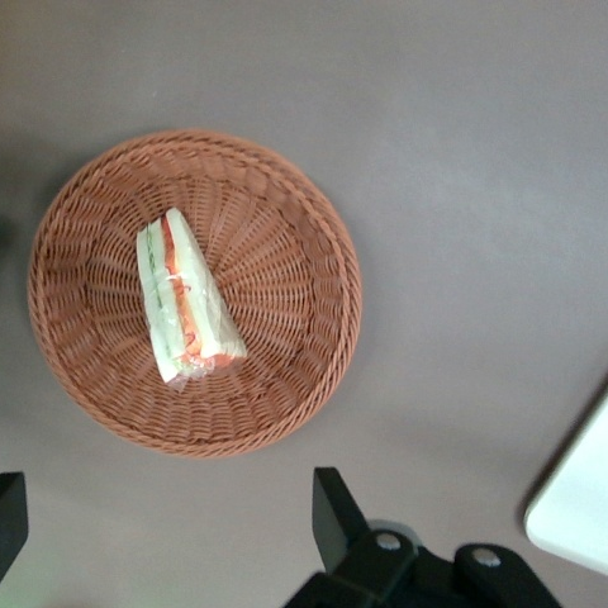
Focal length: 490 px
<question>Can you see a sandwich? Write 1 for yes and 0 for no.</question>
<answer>1</answer>
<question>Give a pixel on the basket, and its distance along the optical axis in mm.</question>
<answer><84, 381>, 470 millimeters</answer>
